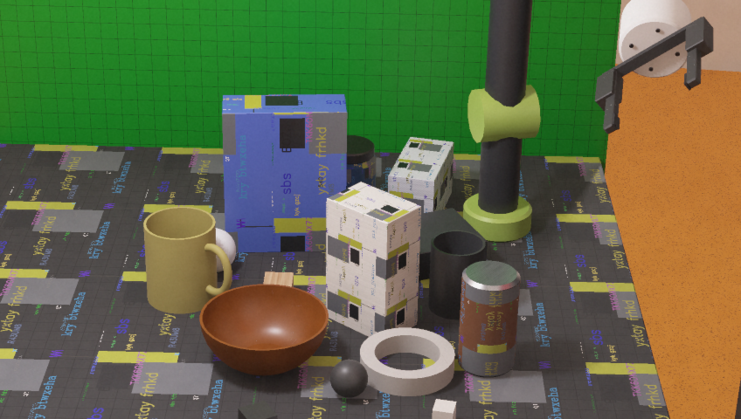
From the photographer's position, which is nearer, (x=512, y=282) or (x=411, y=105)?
(x=512, y=282)

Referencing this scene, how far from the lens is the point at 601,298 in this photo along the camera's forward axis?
1.980 meters

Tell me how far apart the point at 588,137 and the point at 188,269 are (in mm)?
722

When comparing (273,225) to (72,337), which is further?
(273,225)

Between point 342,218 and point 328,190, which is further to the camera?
point 328,190

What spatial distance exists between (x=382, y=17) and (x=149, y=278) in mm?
568

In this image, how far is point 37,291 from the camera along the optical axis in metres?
1.972

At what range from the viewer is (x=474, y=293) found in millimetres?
1767

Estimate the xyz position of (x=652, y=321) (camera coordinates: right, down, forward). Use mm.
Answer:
(560, 223, 3134)

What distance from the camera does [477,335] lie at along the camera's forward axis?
5.867 feet

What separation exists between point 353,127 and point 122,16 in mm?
374

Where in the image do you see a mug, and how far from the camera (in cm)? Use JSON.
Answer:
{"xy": [183, 259], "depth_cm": 189.5}

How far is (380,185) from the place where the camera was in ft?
7.401

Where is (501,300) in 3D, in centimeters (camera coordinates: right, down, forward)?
(14.6, 10.2, 176.5)

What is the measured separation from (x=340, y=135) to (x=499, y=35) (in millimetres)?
238

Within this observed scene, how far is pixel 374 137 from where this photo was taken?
2.348m

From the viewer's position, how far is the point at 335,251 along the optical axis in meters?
1.877

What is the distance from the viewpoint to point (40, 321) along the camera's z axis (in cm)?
190.7

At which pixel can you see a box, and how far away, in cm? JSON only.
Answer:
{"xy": [282, 168], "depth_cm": 201.8}
